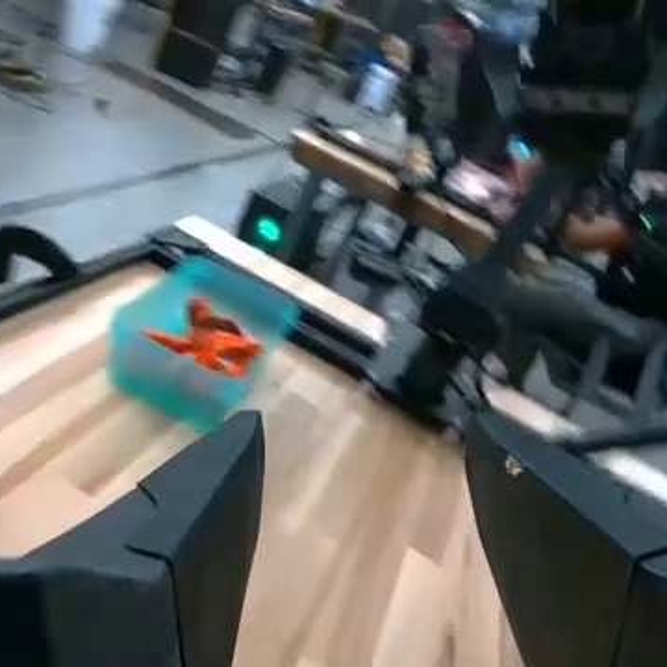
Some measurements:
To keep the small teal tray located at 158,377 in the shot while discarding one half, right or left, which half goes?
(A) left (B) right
B
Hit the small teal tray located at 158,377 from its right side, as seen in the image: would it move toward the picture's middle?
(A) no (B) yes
A
